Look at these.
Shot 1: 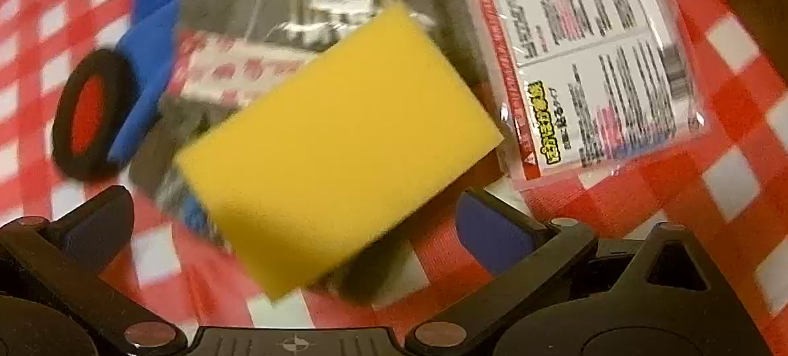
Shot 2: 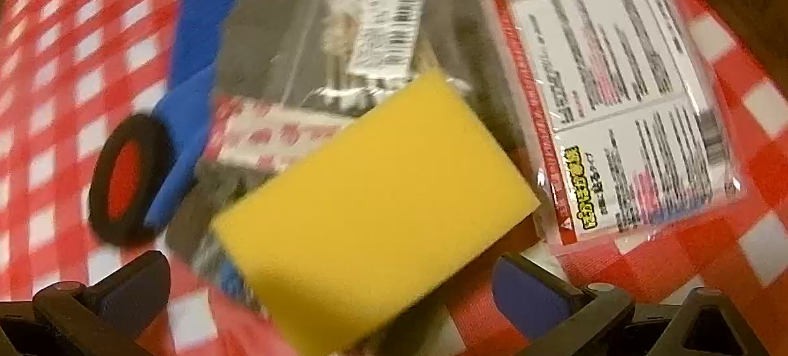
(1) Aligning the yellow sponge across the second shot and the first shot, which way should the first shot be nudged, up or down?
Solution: down
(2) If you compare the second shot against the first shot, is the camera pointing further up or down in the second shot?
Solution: up
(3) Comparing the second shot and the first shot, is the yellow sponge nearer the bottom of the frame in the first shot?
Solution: no
